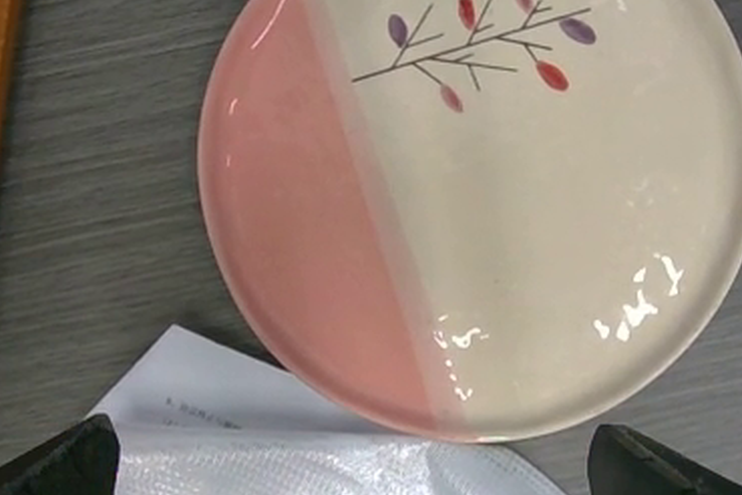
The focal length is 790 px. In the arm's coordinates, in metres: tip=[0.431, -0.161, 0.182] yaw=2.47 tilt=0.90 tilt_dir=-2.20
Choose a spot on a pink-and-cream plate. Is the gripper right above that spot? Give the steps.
Pink-and-cream plate: at (477, 157)
Spot straight below the gripper: (385, 398)
Error right in the image ≈ 0.036 m
Error up in the image ≈ 0.093 m
Image right, in the arm's axes = (cos(yaw), sin(yaw)) = (cos(2.47), sin(2.47)) = (-0.783, 0.622)
Image up, in the arm's axes = (-sin(yaw), cos(yaw)) = (-0.622, -0.783)
Move = error right × image right + error up × image up = 0.036 × (-0.783, 0.622) + 0.093 × (-0.622, -0.783) = (-0.086, -0.050) m
Goal = tip + move = (0.431, -0.161) + (-0.086, -0.050) = (0.345, -0.211) m
Length of the move = √((-0.086)² + (-0.050)²) = 0.099 m
Lined up (within 0.02 m)? 0.099 ≥ 0.02, so no
